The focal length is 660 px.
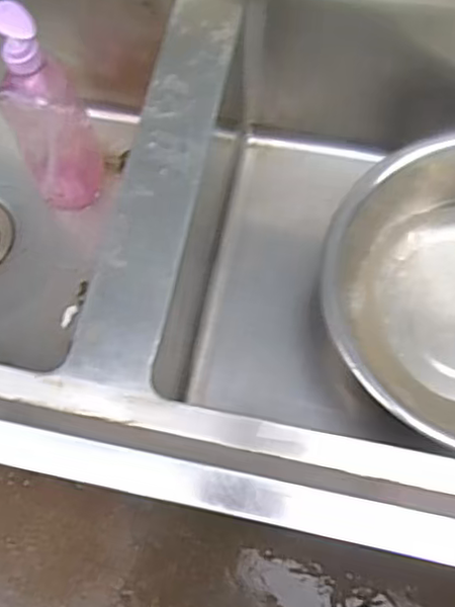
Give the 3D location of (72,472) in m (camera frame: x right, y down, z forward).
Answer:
(-0.260, 0.283, 1.085)

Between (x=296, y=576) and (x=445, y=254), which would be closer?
(x=445, y=254)

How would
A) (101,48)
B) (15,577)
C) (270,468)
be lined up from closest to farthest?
(270,468) → (101,48) → (15,577)

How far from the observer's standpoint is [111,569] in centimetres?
113.4

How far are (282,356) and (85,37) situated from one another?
437 millimetres

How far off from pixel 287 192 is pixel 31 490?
2.363ft

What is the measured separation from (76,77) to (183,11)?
267mm

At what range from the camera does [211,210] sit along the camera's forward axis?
789 mm

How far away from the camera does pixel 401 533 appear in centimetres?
116.3

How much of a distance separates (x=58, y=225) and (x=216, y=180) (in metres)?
0.212

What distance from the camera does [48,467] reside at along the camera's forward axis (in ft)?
3.515

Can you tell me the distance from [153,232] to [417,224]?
36.4 centimetres

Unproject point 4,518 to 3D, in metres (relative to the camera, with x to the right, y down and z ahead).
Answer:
(-0.396, 0.382, 1.148)

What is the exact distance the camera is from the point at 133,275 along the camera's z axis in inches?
20.49

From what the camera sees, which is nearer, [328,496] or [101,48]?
[101,48]

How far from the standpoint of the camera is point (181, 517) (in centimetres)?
115.9

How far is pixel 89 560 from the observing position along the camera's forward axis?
113.3cm

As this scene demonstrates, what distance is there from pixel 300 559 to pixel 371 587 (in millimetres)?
127

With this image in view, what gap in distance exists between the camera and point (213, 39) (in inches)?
24.41

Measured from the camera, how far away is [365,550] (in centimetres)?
115.7

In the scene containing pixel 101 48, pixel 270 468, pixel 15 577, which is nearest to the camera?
pixel 270 468

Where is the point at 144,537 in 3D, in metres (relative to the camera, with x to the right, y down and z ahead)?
(-0.147, 0.411, 1.151)

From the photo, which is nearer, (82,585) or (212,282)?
(212,282)
